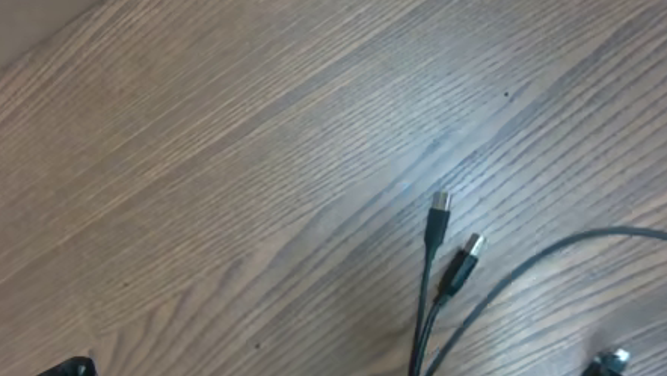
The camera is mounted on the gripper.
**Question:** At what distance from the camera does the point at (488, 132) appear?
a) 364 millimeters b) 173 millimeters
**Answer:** a

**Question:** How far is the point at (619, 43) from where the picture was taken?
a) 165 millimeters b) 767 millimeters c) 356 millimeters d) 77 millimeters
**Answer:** c

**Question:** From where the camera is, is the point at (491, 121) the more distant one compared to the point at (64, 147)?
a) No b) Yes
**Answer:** a

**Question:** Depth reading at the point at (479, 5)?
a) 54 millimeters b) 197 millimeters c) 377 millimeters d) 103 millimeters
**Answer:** c

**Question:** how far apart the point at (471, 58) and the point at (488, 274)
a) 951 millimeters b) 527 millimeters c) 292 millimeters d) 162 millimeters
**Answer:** d

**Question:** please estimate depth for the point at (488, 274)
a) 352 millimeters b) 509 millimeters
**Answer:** a

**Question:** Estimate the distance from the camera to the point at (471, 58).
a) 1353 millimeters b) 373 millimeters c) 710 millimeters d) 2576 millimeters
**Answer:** b

